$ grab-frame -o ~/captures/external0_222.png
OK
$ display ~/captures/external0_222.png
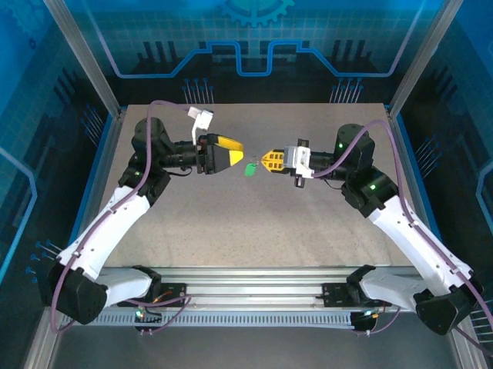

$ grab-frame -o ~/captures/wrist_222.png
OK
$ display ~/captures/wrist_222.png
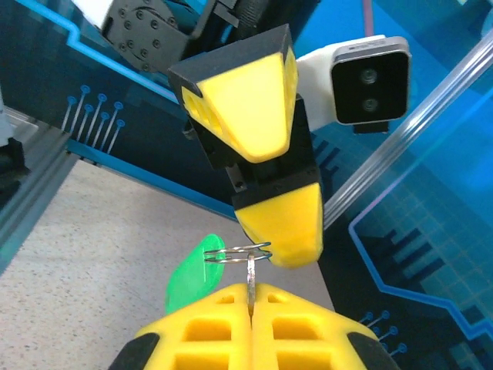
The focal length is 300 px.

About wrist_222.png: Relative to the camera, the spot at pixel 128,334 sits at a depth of 45.4 centimeters.
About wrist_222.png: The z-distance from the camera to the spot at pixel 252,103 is 10.9 centimeters.
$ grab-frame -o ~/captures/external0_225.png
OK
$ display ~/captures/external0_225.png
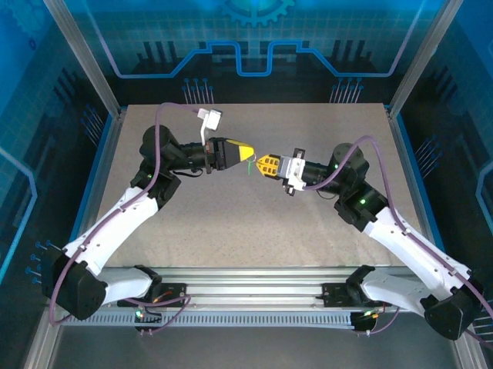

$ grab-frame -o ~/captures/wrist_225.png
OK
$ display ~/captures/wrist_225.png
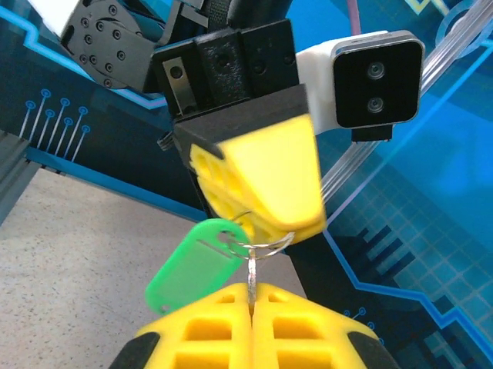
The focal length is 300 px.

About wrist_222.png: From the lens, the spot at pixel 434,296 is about 60.1 centimeters away.
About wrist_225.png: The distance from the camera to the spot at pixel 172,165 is 77.5 centimeters.
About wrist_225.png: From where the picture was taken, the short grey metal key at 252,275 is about 8.7 centimeters away.
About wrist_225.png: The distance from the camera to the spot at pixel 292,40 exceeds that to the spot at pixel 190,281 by 2.8 centimeters.
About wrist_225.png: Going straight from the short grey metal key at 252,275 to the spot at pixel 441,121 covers 78.9 centimeters.
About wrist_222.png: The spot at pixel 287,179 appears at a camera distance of 20.8 centimeters.
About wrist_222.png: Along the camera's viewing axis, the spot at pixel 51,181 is 58.6 centimeters out.
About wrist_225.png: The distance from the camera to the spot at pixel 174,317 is 7.0 centimeters.
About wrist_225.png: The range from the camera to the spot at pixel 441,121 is 70.5 centimeters.
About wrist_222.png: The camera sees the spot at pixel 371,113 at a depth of 18.4 centimeters.
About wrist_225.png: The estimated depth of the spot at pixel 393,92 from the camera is 15.6 centimeters.
